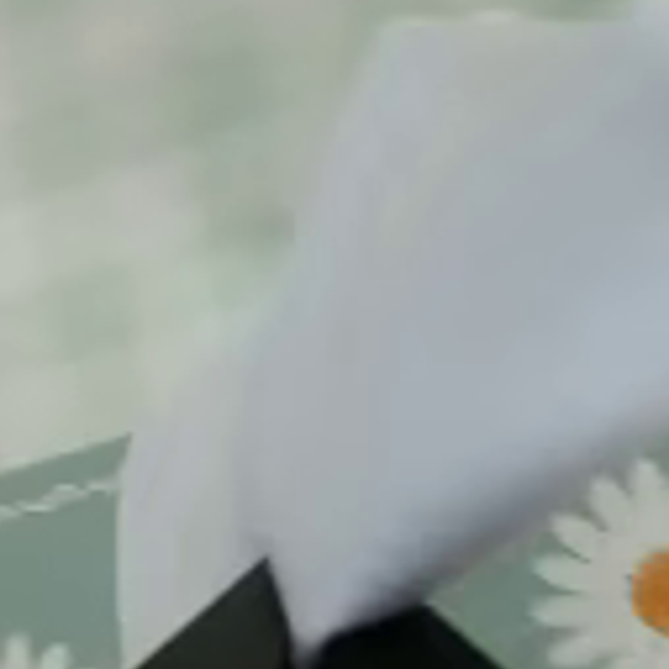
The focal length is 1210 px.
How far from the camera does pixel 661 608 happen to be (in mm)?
521

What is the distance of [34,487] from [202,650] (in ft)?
1.459

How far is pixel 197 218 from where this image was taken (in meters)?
0.549

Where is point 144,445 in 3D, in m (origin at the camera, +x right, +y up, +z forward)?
(-0.089, -0.052, 0.561)

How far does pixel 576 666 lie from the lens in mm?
527

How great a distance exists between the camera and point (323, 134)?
0.535m

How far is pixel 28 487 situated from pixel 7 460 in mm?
16

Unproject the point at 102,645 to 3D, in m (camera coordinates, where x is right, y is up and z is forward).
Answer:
(-0.111, -0.149, 0.572)

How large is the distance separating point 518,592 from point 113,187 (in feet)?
0.850

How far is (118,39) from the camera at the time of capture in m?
0.552

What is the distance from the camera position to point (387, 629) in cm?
16.0

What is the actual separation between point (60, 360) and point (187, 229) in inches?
3.48

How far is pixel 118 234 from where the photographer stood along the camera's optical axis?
0.557m

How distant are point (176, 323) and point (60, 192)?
8.3 centimetres

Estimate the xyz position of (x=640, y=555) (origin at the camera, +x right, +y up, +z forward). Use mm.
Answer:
(131, -95, 520)

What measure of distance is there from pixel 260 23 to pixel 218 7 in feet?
0.069

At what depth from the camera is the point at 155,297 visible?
1.822 ft

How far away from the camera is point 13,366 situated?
57.2 centimetres
